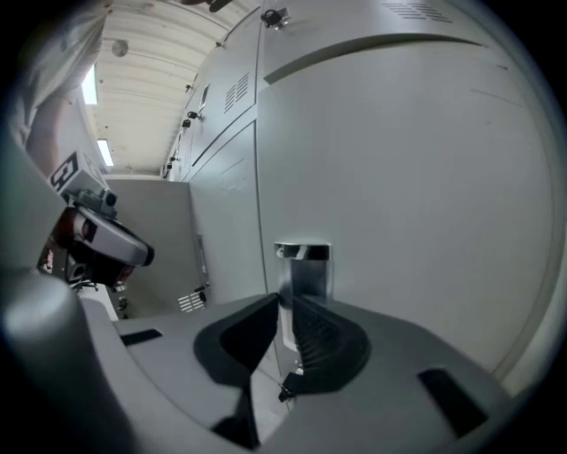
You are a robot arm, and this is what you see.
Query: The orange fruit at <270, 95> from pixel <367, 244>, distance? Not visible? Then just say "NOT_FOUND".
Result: NOT_FOUND
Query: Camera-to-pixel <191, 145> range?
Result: roughly 12.1 inches
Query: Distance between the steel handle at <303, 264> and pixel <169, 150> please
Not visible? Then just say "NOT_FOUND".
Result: roughly 165.3 inches
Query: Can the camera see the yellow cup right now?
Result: no
